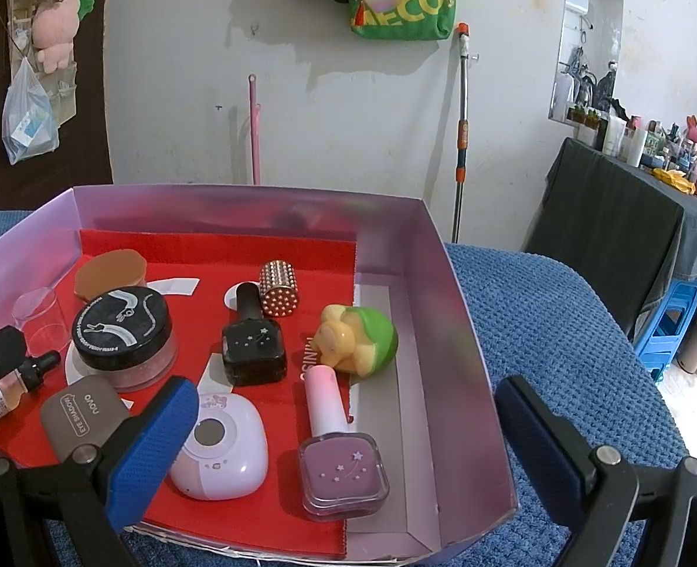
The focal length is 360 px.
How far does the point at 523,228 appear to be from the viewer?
1360 mm

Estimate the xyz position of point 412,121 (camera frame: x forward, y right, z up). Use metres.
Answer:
(1.152, 0.224, 0.562)

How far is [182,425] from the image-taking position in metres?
0.093

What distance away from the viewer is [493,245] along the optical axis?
141.2cm

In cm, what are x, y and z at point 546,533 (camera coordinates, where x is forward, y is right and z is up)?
(12.0, 9.3, -11.8)

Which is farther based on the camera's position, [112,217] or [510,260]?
[510,260]

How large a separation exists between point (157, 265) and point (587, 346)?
353 millimetres

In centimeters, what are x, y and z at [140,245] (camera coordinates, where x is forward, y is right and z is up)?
(26.6, -17.4, 3.2)

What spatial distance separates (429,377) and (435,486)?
2.41 inches

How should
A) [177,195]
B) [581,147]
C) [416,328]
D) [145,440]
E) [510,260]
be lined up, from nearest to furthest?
[145,440] < [416,328] < [177,195] < [510,260] < [581,147]

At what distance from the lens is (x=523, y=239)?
139.2cm

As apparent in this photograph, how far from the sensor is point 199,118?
3.774ft

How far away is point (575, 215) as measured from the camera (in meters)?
1.067

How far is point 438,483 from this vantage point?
14.4 cm

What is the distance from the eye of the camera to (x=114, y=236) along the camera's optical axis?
0.262 metres

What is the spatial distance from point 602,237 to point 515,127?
514 millimetres

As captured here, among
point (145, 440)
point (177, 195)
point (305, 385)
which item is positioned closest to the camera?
point (145, 440)

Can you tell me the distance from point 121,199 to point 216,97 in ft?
3.525

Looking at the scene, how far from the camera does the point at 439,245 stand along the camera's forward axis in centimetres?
19.6

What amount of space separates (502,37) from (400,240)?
1.166 m

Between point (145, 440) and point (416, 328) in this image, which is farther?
point (416, 328)

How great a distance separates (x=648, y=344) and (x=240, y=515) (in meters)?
1.406

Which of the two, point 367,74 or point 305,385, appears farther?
point 367,74
